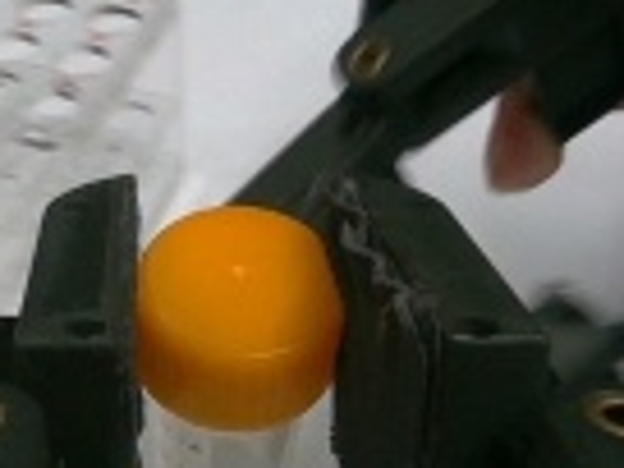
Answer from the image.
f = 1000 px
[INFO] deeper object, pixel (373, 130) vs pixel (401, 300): pixel (373, 130)
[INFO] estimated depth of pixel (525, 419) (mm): 78
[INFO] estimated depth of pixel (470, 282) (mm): 84
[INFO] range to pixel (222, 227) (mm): 98
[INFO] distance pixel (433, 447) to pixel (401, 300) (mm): 12
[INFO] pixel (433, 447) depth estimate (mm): 78
